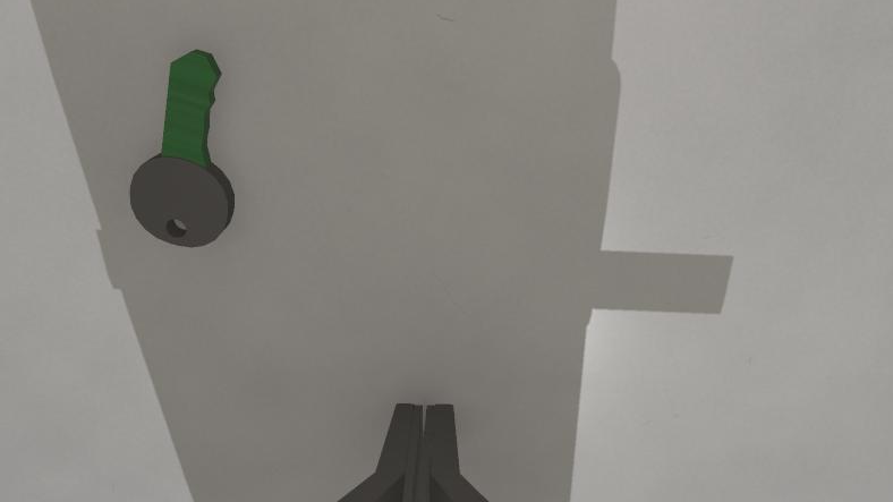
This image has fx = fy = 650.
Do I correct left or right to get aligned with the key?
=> Left.
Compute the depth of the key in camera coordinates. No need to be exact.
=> Looks like 12cm.
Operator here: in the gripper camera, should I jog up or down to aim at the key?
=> Move the hand up.
